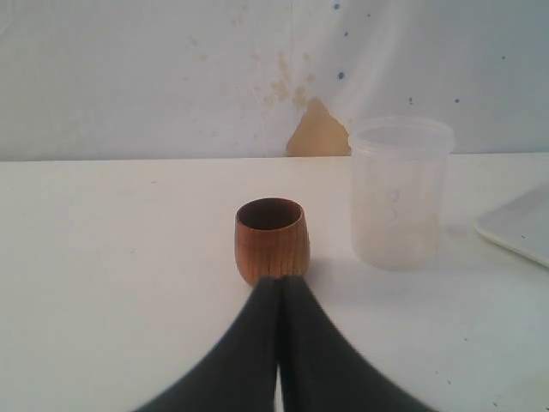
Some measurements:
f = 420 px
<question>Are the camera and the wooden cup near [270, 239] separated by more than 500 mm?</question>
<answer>No</answer>
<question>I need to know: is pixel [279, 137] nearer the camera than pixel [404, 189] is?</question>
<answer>No</answer>
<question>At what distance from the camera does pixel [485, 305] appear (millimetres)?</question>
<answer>391 mm</answer>
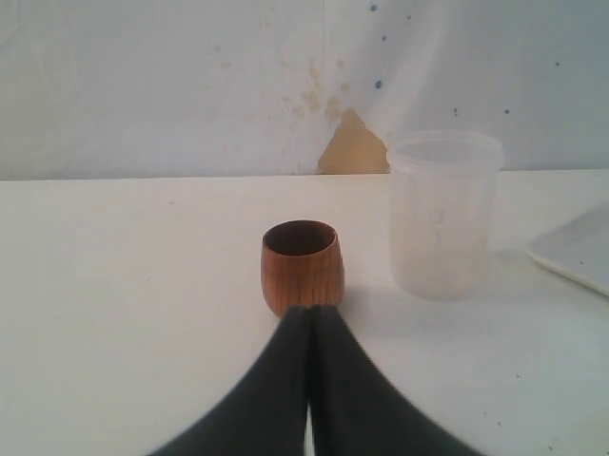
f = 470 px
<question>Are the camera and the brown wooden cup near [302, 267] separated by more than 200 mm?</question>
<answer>Yes</answer>
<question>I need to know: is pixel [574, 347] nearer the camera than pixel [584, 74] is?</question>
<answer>Yes</answer>
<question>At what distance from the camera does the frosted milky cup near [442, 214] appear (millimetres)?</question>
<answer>390 mm</answer>
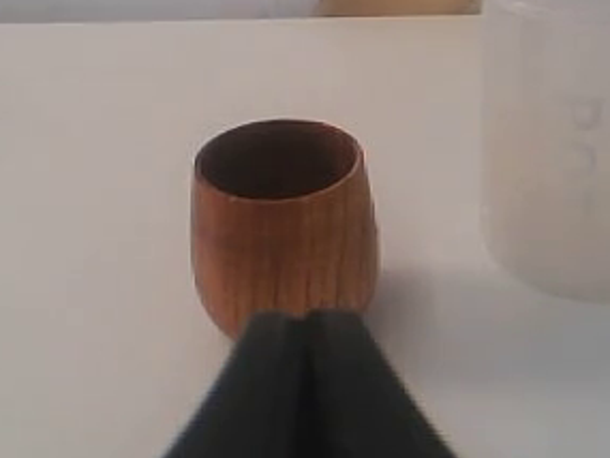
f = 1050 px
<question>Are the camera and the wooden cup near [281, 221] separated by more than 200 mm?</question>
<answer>Yes</answer>
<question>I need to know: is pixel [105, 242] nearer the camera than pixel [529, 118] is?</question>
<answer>No</answer>
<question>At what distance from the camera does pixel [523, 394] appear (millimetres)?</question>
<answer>406 mm</answer>
